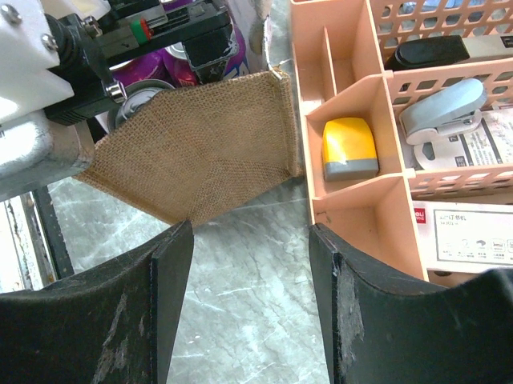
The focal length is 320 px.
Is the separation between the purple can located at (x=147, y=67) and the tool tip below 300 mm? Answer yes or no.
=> Yes.
